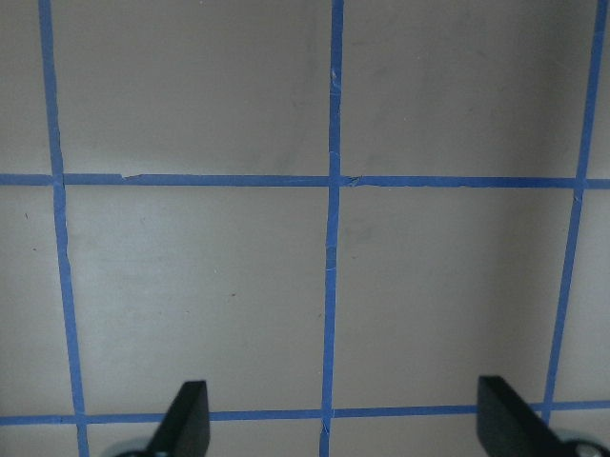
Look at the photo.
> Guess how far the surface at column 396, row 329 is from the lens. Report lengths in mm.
Roughly 444 mm from the viewpoint.
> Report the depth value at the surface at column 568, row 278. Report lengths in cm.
It's 44.5 cm away.
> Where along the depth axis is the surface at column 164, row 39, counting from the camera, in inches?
Roughly 14.7 in.
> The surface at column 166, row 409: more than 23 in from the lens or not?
nope
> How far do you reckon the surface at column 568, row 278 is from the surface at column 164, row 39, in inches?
17.4 in or so.
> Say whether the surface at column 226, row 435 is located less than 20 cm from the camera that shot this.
nope
